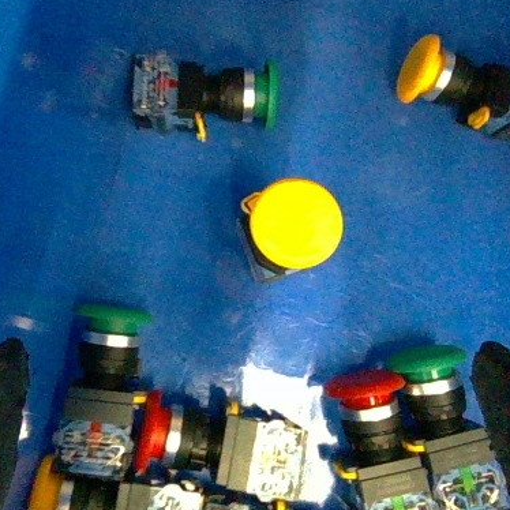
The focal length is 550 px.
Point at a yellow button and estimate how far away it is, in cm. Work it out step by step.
Pixel: (296, 225)
Edge pixels: (248, 224), (342, 224)
Span in the image = 342 - 248 = 94 px
True span ~ 3.6 cm
Depth = focal length * true span / span in the image = 550 * 3.6 / 94 = 21.1 cm
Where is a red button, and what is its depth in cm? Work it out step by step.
Pixel: (364, 386)
Edge pixels: (327, 396), (405, 383)
Span in the image = sqrt((405 - 327)**2 + (396 - 383)**2) = 79 px
True span ~ 3.4 cm
Depth = focal length * true span / span in the image = 550 * 3.4 / 79 = 23.7 cm
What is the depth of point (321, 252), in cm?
20.7
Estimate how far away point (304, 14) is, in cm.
30.1
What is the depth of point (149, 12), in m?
0.291
